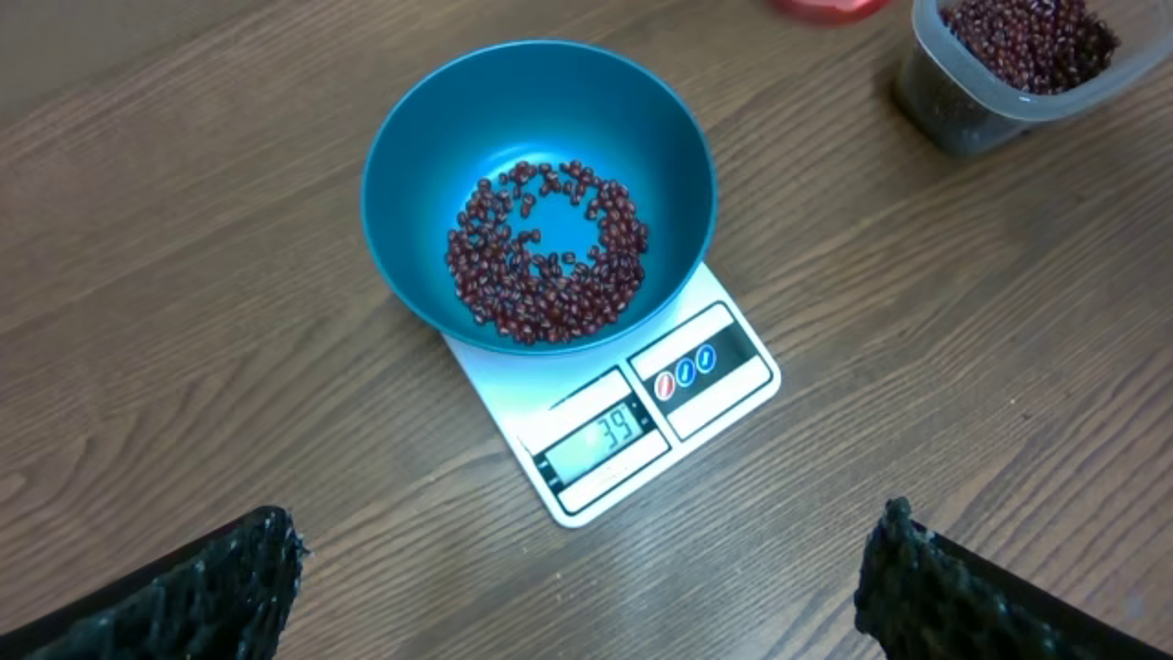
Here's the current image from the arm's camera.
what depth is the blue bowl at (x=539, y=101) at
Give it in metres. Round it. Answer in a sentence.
From the viewpoint of this photo, the blue bowl at (x=539, y=101) is 0.33 m away.
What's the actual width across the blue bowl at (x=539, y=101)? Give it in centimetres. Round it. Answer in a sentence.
Measured across, the blue bowl at (x=539, y=101) comes to 17 cm.
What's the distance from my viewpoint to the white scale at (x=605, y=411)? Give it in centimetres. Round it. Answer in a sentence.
Looking through the camera, the white scale at (x=605, y=411) is about 33 cm away.
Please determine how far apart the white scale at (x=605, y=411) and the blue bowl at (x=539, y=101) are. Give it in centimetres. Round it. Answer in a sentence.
The vector from the white scale at (x=605, y=411) to the blue bowl at (x=539, y=101) has a length of 18 cm.
